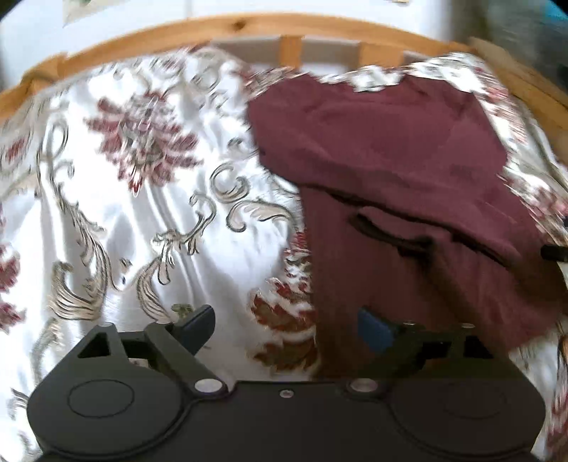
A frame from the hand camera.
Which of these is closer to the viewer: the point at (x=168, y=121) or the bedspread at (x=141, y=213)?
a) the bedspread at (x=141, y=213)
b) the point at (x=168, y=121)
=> a
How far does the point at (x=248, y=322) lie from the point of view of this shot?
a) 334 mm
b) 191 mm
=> b
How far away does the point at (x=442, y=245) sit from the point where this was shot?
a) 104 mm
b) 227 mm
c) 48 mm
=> b
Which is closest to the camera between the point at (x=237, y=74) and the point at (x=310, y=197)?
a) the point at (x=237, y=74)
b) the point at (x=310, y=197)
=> b
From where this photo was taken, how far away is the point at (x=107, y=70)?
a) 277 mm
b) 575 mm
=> a
